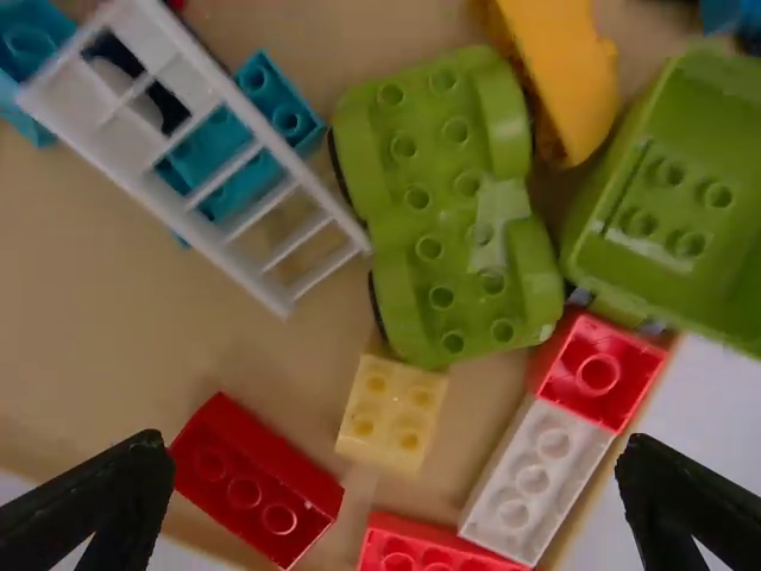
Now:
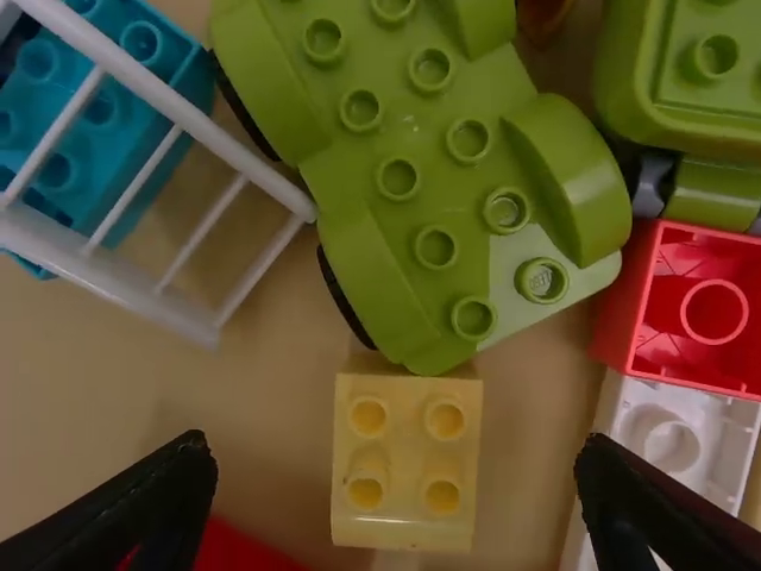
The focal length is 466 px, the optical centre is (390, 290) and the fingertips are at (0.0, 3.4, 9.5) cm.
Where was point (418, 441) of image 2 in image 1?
[401, 406]
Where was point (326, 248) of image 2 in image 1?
[374, 275]
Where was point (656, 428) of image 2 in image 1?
[549, 431]
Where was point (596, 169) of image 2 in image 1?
[549, 275]
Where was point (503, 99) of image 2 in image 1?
[509, 211]
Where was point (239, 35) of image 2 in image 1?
[351, 132]
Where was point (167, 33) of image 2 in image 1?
[304, 117]
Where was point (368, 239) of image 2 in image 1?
[401, 278]
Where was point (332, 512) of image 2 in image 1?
[339, 432]
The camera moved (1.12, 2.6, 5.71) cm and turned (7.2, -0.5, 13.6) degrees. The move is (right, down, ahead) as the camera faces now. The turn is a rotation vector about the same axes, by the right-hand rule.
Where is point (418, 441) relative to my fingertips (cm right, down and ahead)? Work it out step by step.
Same point in image 1: (401, 406)
Lens distortion: small
Corrected for the turn = (401, 406) rotated by (-7.2, 0.5, -13.6) degrees = (441, 463)
Disparity in x = 441 - 418 = 23 px
Pixels from centre = 441 - 390 = 51 px
Depth = (focal length * move right - pixels from centre * move ahead) / disparity = (466 * 1.12 - 51 * 5.71) / 23 = (521.92 - 291.21) / 23 = 230.71 / 23 = 10.0 cm
Right of the camera = (x - centre x) * depth / focal length = (418 - 390) * 10.0 / 466 = 0.6 cm
Down from the camera = (y - centre y) * depth / focal length = (441 - 290) * 10.0 / 466 = 3.2 cm
Offset = (right, down, depth) - fingertips = (0.6, 3.2, 10.0) - (0.0, 3.4, 9.5) = (0.6, -0.2, 0.5) cm
Between the fingers? maybe
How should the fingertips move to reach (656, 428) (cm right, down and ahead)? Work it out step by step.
Same point in image 1: (549, 431)
Lens distortion: small
Corrected for the turn = (549, 431) rotated by (-7.2, 0.5, -13.6) degrees = (598, 453)
Disparity in x = 598 - 656 = -58 px
Pixels from centre = 598 - 390 = 208 px
Depth = (focal length * move right - pixels from centre * move ahead) / disparity = (466 * 1.12 - 208 * 5.71) / (-58) = (521.92 - 1187.68) / (-58) = -665.76 / (-58) = 11.5 cm
Right of the camera: about 6.7 cm
Down from the camera: about 3.5 cm
Offset = (right, down, depth) - fingertips = (6.7, 3.5, 11.5) - (0.0, 3.4, 9.5) = (6.7, 0.1, 2.0) cm
Between the fingers? no
